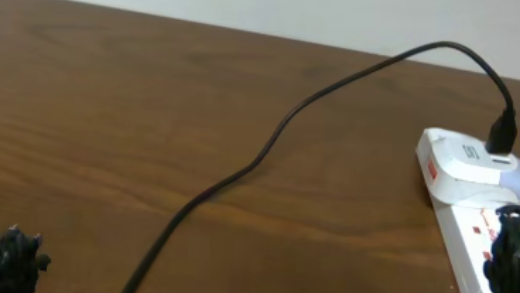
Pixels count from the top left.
distance from fingertips to the white plug	27 cm
